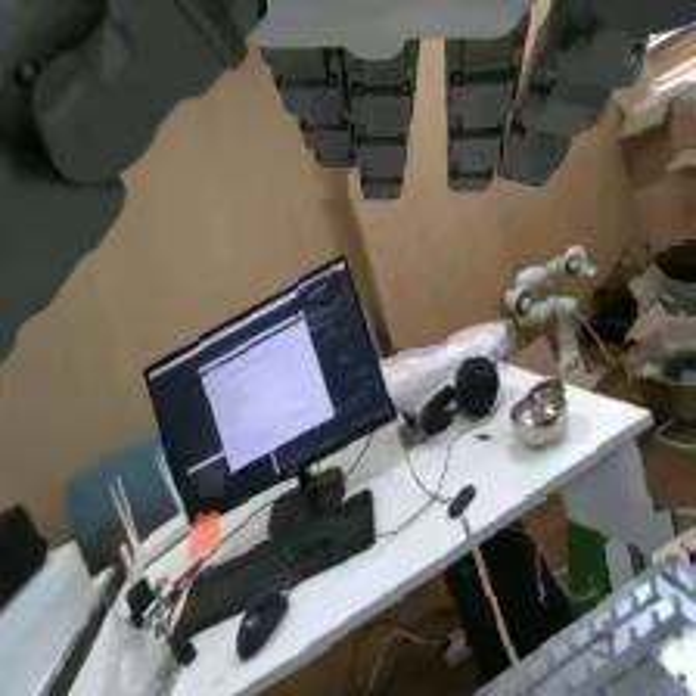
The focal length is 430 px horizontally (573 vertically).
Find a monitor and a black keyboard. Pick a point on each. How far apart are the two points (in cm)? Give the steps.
Monitor: pixel (287, 383), depth ~ 104.5 cm
Black keyboard: pixel (278, 563), depth ~ 89.0 cm
Gap in the image plane ~ 27.5 cm
Depth gap = 104.5 - 89.0 = 15.5 cm
Total distance = sqrt(gap in the image plane**2 + depth gap**2) = sqrt(27.5**2 + 15.5**2) = 31.6 cm
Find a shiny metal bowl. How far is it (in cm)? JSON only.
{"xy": [539, 417], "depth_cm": 84.1}
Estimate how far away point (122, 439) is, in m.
2.67
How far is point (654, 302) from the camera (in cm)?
242.3
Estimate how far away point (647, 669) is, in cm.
38.5
